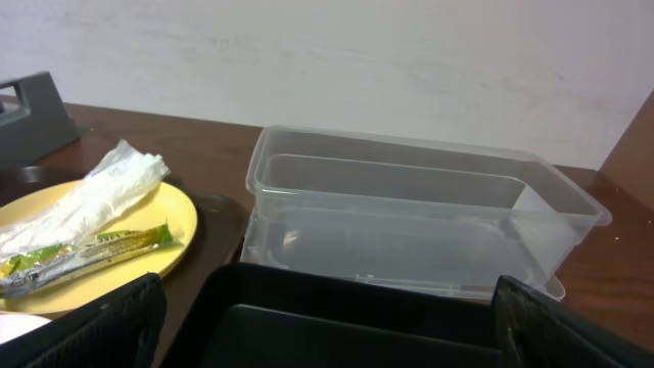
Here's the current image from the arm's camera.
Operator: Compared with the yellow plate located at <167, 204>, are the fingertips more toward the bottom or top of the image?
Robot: Bottom
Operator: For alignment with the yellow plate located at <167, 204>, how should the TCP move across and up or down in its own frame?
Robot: Left 17.4 cm; down 10.2 cm
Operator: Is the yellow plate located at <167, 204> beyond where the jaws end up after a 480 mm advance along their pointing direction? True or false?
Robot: False
